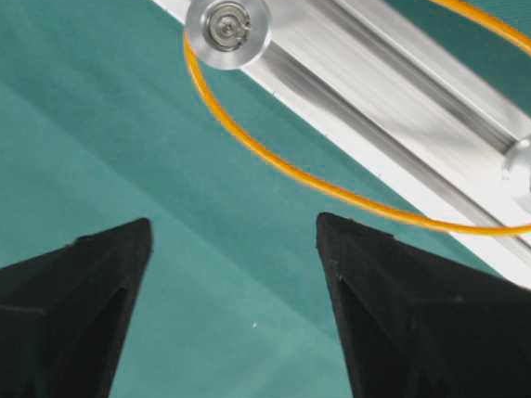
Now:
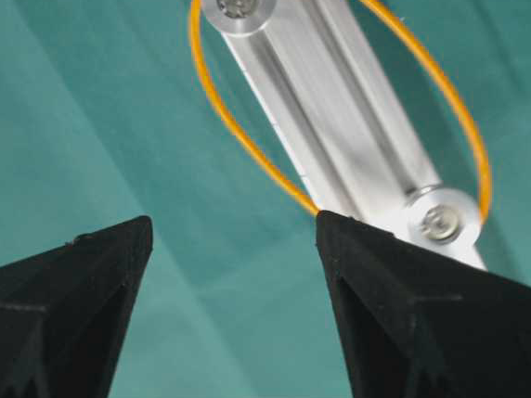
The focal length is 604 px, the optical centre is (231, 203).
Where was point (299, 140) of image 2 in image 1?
[360, 141]
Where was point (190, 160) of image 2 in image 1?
[261, 198]
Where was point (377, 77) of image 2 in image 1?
[419, 41]
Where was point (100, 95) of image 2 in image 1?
[151, 169]
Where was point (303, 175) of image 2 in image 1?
[378, 174]
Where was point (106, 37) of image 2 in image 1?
[135, 112]
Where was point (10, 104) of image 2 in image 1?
[75, 209]
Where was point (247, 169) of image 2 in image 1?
hidden
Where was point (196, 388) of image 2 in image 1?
out of view
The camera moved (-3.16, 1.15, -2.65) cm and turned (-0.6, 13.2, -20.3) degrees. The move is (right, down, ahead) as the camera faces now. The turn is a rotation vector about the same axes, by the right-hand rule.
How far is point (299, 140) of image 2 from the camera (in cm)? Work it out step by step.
In image 1: (360, 141)
Lens distortion: small
Corrected for the turn = (360, 141) rotated by (0.6, -13.2, 20.3) degrees = (236, 160)
Shift in x = 236 - 299 = -63 px
Pixels from centre = 236 - 231 = 5 px
Depth = (focal length * move right - pixels from centre * move ahead) / shift = (604 * (-3.16) - 5 * (-2.65)) / (-63) = (-1908.64 - (-13.25)) / (-63) = -1895.39 / (-63) = 30.1 cm
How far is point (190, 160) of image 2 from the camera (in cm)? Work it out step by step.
In image 1: (261, 198)
Lens distortion: small
Corrected for the turn = (261, 198) rotated by (0.6, -13.2, 20.3) degrees = (125, 178)
Shift in x = 125 - 190 = -65 px
Pixels from centre = 125 - 231 = -106 px
Depth = (focal length * move right - pixels from centre * move ahead) / shift = (604 * (-3.16) - (-106) * (-2.65)) / (-65) = (-1908.64 - 280.9) / (-65) = -2189.54 / (-65) = 33.7 cm
